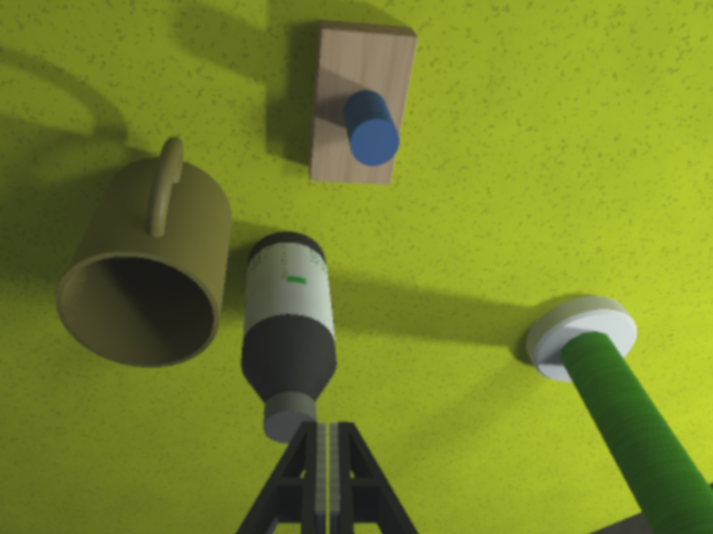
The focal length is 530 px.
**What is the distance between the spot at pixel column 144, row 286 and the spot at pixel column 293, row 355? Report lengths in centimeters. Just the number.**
13.1

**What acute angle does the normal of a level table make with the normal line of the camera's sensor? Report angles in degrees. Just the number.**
38

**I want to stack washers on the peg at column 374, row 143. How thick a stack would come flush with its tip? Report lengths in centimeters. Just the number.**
4.3

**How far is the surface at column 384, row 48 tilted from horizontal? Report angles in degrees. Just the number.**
0

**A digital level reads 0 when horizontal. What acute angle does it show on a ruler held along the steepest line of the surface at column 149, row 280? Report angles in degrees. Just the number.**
90

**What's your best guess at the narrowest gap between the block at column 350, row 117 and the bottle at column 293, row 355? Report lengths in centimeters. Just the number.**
5.2

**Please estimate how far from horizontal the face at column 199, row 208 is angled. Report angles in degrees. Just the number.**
90

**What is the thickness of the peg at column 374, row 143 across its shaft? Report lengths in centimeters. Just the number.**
2.6

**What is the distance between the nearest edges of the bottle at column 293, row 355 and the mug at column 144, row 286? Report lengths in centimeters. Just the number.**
2.0

